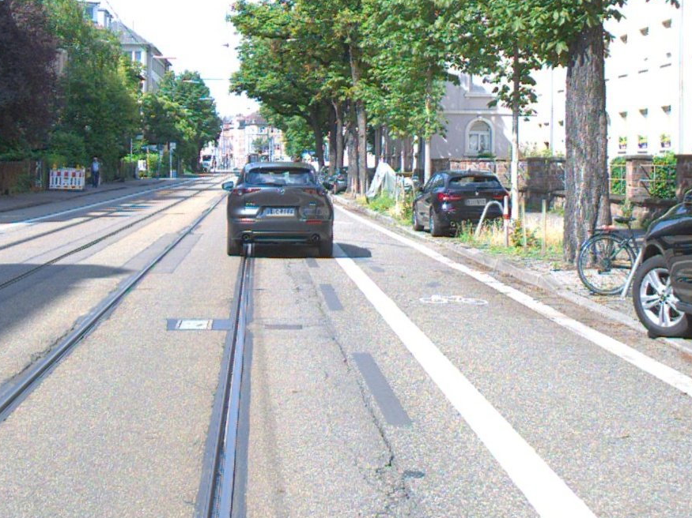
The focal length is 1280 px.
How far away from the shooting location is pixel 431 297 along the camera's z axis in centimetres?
1480

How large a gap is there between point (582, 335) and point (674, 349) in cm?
98

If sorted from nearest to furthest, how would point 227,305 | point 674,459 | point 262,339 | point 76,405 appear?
1. point 674,459
2. point 76,405
3. point 262,339
4. point 227,305

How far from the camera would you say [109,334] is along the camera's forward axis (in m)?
11.3

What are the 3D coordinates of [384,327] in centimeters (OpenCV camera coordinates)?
(35, 60, 1197)

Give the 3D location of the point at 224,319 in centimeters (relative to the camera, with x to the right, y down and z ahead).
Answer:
(-117, 55, 1221)

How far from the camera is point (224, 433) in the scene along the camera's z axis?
7154 mm

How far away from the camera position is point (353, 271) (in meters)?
18.2

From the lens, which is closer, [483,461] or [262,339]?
[483,461]

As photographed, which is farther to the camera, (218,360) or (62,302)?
(62,302)

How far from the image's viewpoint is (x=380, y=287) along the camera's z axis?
15814 mm

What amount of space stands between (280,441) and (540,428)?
1658 mm

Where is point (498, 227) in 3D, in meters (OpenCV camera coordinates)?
(2.85, -0.58, 24.05)

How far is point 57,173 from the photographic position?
67.2 metres

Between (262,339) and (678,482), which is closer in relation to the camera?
(678,482)

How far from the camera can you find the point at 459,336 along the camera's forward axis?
11501mm

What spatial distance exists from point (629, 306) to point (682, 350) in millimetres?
2990

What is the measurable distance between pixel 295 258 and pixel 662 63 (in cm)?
3042

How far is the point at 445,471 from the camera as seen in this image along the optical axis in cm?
653

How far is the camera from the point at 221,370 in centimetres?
941

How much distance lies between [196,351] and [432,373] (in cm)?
204

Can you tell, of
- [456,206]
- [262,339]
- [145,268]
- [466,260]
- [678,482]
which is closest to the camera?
[678,482]

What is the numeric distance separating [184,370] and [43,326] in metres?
2.93
